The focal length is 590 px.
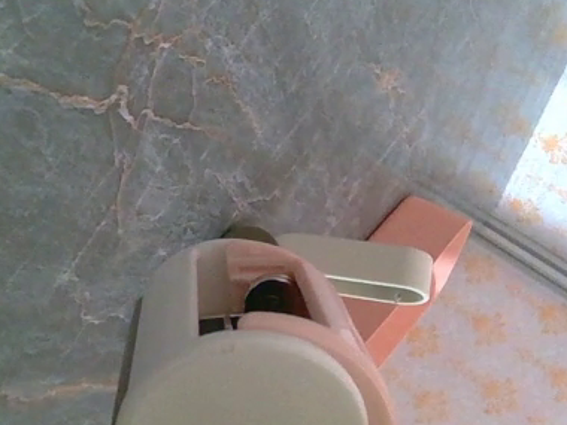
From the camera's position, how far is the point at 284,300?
75 mm

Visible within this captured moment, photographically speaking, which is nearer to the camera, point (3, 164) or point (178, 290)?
point (178, 290)

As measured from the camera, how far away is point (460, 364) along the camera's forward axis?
79.9 centimetres

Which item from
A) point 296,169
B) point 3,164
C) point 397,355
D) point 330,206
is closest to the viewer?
point 3,164

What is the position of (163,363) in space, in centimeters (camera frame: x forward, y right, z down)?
(5.6, -1.2, 1.5)

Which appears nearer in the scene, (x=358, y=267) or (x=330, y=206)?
(x=358, y=267)

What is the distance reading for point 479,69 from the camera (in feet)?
1.211

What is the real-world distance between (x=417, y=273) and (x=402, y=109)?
0.118m

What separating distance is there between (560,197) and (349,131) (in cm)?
59.9

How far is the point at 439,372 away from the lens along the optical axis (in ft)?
2.611

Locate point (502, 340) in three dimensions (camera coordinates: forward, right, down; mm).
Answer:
(813, 304, 179)

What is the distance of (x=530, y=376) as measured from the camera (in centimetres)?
78.4

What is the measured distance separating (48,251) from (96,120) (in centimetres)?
3.7

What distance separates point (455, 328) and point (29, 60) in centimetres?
79.5

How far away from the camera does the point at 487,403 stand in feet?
2.525

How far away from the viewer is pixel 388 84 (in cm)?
26.7

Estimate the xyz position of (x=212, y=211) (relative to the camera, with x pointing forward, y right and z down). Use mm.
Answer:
(204, -25, 0)

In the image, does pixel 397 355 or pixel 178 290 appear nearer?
pixel 178 290

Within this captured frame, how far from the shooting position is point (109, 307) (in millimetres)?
185

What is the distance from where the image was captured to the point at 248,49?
0.169 meters

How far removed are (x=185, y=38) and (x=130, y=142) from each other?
29mm

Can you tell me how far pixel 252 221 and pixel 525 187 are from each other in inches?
25.70

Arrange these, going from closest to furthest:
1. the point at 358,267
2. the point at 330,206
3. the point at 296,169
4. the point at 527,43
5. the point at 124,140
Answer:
the point at 124,140, the point at 358,267, the point at 296,169, the point at 330,206, the point at 527,43
